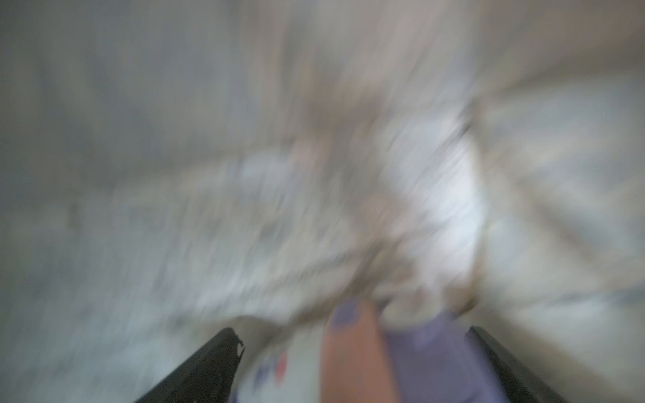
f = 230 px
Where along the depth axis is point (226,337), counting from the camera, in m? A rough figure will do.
0.09 m

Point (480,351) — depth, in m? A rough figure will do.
0.08 m

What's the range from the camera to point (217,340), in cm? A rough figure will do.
9 cm

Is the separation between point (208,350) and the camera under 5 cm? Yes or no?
no

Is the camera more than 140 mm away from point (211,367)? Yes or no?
no

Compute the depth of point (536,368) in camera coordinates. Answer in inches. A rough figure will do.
5 in

